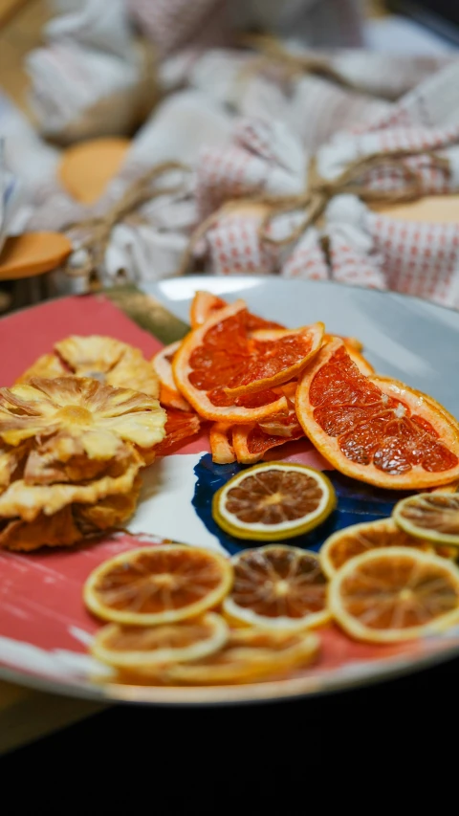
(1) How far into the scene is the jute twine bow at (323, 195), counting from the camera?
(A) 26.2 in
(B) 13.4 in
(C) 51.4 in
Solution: A
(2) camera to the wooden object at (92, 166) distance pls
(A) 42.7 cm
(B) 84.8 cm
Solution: B
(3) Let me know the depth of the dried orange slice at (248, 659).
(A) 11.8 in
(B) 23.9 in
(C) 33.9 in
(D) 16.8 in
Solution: D
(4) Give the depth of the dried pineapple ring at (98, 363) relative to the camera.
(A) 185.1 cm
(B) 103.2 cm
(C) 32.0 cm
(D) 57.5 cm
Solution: D
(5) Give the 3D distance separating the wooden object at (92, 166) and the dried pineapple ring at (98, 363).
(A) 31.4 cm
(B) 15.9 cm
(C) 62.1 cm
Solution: A
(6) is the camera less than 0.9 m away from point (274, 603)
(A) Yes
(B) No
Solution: A
